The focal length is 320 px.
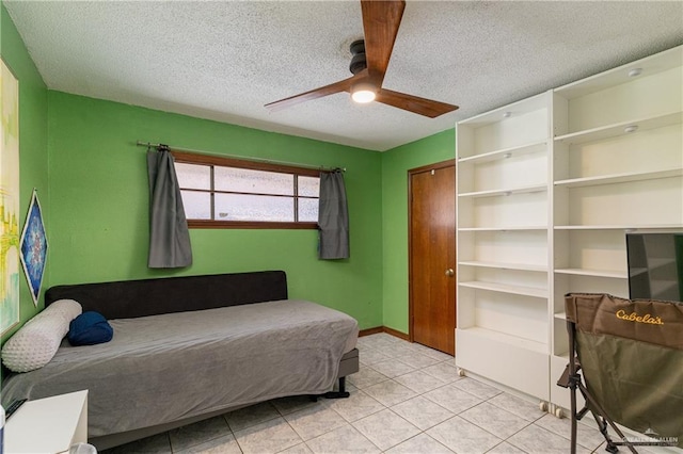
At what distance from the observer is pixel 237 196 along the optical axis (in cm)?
348

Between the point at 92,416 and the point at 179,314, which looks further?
the point at 179,314

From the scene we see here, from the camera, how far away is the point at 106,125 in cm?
281

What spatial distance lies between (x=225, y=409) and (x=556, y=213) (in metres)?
2.83

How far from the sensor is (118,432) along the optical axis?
1835 mm

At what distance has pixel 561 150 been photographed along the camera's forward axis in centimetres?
255

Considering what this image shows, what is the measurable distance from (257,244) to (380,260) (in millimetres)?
1786

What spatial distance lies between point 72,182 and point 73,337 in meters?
1.37

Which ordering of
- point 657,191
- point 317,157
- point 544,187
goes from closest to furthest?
point 657,191
point 544,187
point 317,157

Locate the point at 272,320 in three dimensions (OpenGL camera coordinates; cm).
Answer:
(-56, -77, -262)

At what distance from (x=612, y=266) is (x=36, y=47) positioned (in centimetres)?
419

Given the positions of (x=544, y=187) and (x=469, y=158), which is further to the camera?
(x=469, y=158)

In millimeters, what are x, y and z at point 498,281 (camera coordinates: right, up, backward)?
(1552, -542, -3156)

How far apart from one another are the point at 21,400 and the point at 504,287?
3.33 meters

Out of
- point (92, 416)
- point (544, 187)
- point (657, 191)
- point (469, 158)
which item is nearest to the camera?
point (92, 416)

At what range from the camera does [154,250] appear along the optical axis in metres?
2.91

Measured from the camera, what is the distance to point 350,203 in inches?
167

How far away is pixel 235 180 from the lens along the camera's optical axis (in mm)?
3471

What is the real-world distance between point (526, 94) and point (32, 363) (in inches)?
151

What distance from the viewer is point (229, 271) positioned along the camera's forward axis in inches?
133

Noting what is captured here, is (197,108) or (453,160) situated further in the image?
(453,160)

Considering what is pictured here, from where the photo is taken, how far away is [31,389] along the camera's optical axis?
5.45ft

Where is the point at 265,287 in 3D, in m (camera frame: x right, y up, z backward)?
(-0.82, -0.65, -3.43)
